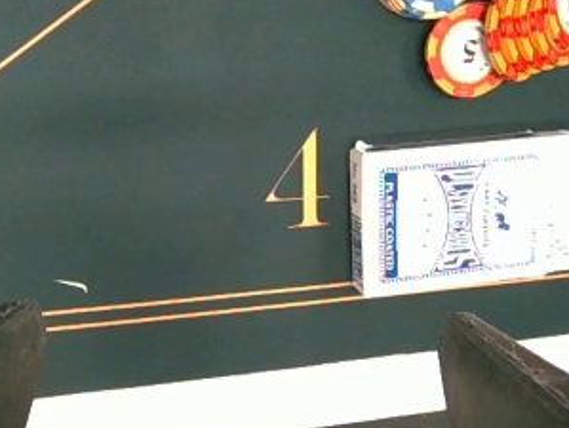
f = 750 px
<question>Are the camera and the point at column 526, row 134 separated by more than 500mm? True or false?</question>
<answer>False.</answer>
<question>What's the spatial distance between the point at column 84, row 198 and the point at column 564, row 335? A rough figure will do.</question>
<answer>Roughly 253mm.</answer>
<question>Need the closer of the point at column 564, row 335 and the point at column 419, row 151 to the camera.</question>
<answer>The point at column 419, row 151.</answer>
